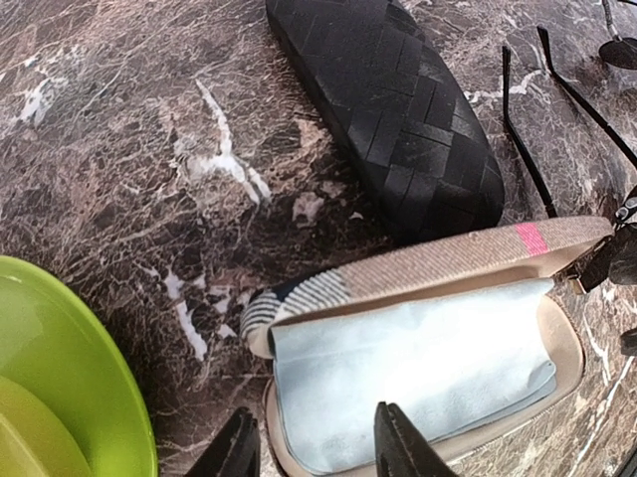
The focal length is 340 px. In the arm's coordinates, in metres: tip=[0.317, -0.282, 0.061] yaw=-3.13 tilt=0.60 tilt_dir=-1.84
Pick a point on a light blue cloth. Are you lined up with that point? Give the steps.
Light blue cloth: pixel (418, 364)
Where the gripper would land if lowered straight down: (303, 393)
Error right in the image: about 0.049 m
Error up in the image: about 0.007 m
Image right, in the arm's axes = (cos(yaw), sin(yaw)) = (cos(-3.13), sin(-3.13)) = (-1.000, -0.012)
Image up, in the arm's axes = (-sin(yaw), cos(yaw)) = (0.012, -1.000)
Move = error right * image right + error up * image up = 0.049 * (-1.000, -0.012) + 0.007 * (0.012, -1.000) = (-0.049, -0.008) m
Target = tip + move = (0.317, -0.282) + (-0.049, -0.008) = (0.268, -0.290) m
Length of the move = sqrt((-0.049)^2 + (-0.008)^2) = 0.050 m
Lined up (within 0.02 m)? 0.050 >= 0.02, so no
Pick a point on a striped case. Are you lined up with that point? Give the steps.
Striped case: pixel (438, 260)
Where the gripper would land if lowered straight down: (303, 393)
Error right in the image: about 0.029 m
Error up in the image: about 0.046 m
Image right, in the arm's axes = (cos(yaw), sin(yaw)) = (cos(-3.13), sin(-3.13)) = (-1.000, -0.012)
Image up, in the arm's axes = (-sin(yaw), cos(yaw)) = (0.012, -1.000)
Move = error right * image right + error up * image up = 0.029 * (-1.000, -0.012) + 0.046 * (0.012, -1.000) = (-0.028, -0.046) m
Target = tip + move = (0.317, -0.282) + (-0.028, -0.046) = (0.289, -0.328) m
Length of the move = sqrt((-0.028)^2 + (-0.046)^2) = 0.054 m
Lined up (within 0.02 m)? 0.054 >= 0.02, so no
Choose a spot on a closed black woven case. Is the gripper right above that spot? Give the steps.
Closed black woven case: pixel (397, 109)
Where the gripper would land if lowered straight down: (303, 393)
Error right in the image: about 0.035 m
Error up in the image: about 0.108 m
Image right, in the arm's axes = (cos(yaw), sin(yaw)) = (cos(-3.13), sin(-3.13)) = (-1.000, -0.012)
Image up, in the arm's axes = (-sin(yaw), cos(yaw)) = (0.012, -1.000)
Move = error right * image right + error up * image up = 0.035 * (-1.000, -0.012) + 0.108 * (0.012, -1.000) = (-0.034, -0.108) m
Target = tip + move = (0.317, -0.282) + (-0.034, -0.108) = (0.283, -0.390) m
Length of the move = sqrt((-0.034)^2 + (-0.108)^2) = 0.113 m
Lined up (within 0.02 m)? 0.113 >= 0.02, so no
